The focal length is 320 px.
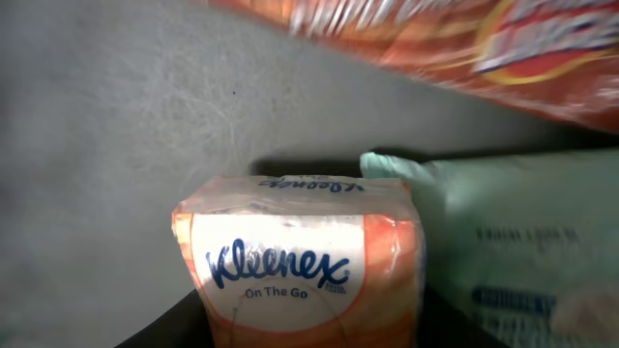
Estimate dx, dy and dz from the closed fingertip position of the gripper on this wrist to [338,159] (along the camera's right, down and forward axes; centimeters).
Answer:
(0.9, -3.8, 0.0)

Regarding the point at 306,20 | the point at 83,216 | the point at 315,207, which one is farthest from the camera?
the point at 83,216

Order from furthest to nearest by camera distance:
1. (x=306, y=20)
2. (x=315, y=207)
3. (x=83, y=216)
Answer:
(x=83, y=216) > (x=306, y=20) > (x=315, y=207)

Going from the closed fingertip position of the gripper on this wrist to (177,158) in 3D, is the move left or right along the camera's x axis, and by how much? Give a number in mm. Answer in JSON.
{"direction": "left", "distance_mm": 41}

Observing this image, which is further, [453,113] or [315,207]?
[453,113]

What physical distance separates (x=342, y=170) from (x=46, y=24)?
3.76 inches

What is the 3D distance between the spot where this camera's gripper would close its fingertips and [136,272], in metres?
0.065

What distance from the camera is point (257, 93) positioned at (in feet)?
0.299

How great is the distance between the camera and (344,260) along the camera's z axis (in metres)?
0.061

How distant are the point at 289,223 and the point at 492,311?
0.182 feet

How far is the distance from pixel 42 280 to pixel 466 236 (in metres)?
0.149

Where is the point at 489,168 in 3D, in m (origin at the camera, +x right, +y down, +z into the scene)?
(0.047, -0.002, 0.083)

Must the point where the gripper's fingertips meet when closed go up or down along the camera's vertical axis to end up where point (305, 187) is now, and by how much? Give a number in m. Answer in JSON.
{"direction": "up", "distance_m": 0.031}

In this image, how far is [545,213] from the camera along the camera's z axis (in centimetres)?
7.6

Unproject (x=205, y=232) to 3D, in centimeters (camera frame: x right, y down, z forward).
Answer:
(-2.2, 1.2, 6.4)

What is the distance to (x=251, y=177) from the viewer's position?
8.4 cm

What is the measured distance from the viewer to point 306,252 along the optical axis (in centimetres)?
6.2

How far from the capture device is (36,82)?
9.5cm

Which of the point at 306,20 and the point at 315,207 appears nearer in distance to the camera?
the point at 315,207

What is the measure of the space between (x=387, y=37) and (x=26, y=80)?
108mm

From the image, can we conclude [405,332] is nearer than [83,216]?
Yes

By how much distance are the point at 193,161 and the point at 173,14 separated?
4.2 cm

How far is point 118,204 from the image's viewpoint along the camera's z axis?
0.346 feet

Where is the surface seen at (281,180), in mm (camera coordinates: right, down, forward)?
(-8, 1, 79)

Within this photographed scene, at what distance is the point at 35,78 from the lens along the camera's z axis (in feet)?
0.310

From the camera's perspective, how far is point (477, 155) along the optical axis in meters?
0.092
